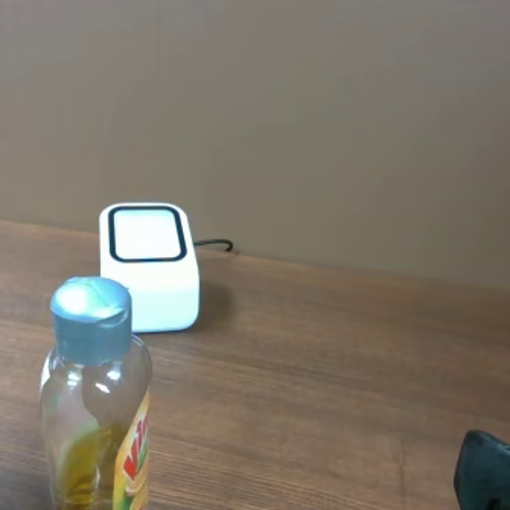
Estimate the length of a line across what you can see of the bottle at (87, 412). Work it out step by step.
True size: about 4.3 cm
Endpoints: (40, 413), (146, 412)
Apparent size = sqrt((146 - 40)^2 + (413 - 412)^2) = 106 px
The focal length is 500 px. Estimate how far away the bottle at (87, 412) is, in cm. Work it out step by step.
Depth = focal length * true size / apparent size = 500 * 4.3 / 106 = 20.3 cm
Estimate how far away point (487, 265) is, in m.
0.587
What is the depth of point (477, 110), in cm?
51.7
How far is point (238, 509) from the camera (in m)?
0.297
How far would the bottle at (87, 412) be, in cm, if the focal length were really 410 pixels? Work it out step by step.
Depth = focal length * true size / apparent size = 410 * 4.3 / 106 = 16.6 cm
